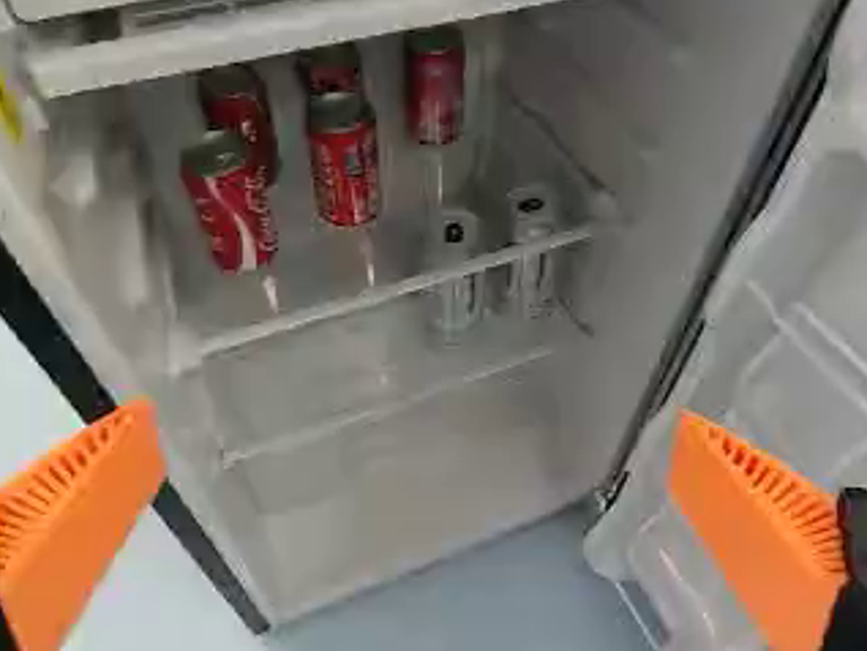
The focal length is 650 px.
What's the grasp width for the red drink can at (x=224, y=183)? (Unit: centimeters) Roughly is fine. Around 5 cm
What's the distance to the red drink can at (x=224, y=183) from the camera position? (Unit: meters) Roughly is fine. Around 0.47 m
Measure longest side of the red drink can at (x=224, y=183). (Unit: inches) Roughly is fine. Around 4 in
